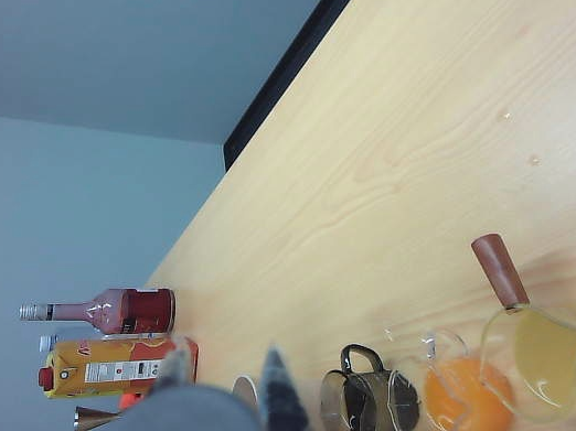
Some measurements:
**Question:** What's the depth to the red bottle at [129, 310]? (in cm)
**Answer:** 99.1 cm

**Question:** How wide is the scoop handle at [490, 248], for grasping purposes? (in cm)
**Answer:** 1.7 cm

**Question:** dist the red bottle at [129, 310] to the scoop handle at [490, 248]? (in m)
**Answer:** 0.834 m

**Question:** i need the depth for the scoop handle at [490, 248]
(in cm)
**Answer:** 30.8 cm

